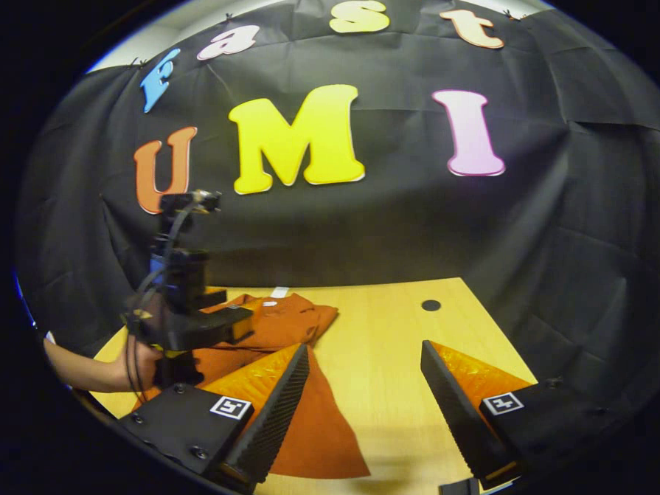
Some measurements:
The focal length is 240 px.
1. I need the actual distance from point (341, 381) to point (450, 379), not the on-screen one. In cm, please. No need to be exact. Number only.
36
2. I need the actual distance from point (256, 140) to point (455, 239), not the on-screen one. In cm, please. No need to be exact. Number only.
65
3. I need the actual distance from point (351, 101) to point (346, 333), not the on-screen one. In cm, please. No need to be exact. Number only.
65
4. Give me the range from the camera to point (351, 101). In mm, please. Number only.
494
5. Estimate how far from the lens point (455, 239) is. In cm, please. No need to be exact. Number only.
62
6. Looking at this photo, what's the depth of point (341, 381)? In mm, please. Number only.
379
